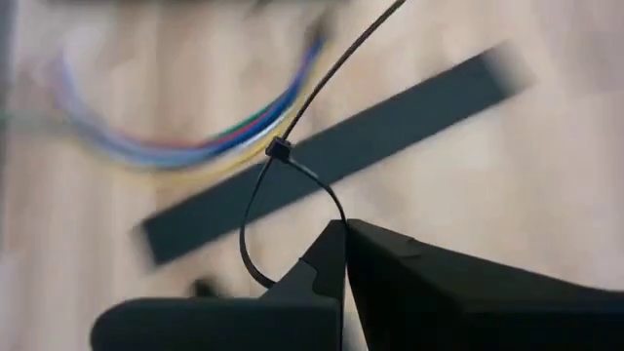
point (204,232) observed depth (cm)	31.3
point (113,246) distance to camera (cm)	32.9
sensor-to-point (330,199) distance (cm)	30.8
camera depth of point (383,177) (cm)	30.6
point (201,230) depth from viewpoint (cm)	31.4
